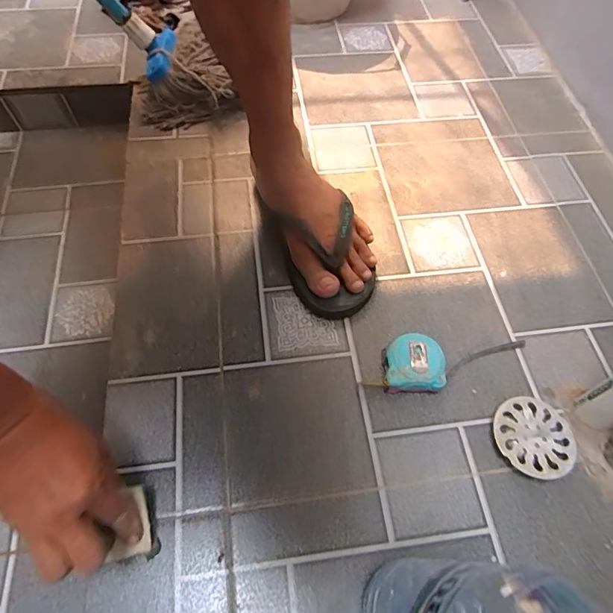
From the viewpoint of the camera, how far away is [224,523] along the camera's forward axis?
0.432 metres

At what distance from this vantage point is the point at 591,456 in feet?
1.554

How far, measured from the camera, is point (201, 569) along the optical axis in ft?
1.349

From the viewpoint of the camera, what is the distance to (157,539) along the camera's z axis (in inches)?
16.62

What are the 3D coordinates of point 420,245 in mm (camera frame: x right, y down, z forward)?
(157, -84, 603)

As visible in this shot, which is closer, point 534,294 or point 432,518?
point 432,518

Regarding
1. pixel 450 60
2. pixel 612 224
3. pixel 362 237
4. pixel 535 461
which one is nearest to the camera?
pixel 535 461

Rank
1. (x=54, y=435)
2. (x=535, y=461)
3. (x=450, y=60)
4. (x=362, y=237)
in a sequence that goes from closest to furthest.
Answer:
(x=54, y=435) → (x=535, y=461) → (x=362, y=237) → (x=450, y=60)

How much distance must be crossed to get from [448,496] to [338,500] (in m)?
0.113

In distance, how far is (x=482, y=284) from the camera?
58.0cm

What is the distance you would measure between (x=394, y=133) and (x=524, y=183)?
0.717 feet

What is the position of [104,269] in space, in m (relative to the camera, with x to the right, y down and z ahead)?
(-0.305, -0.056, 0.662)

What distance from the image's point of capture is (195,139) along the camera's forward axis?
695mm

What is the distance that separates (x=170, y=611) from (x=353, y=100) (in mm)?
753

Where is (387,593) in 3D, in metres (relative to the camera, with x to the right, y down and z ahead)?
(0.072, 0.255, 0.391)

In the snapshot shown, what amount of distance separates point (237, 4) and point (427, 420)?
0.464 meters

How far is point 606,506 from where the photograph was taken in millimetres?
456

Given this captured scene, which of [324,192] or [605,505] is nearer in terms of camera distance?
[605,505]

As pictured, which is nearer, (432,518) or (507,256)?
(432,518)

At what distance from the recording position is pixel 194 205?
631 millimetres

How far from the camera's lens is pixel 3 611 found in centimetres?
45.3

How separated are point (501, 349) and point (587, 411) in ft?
0.357

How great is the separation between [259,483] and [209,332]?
18.4 centimetres
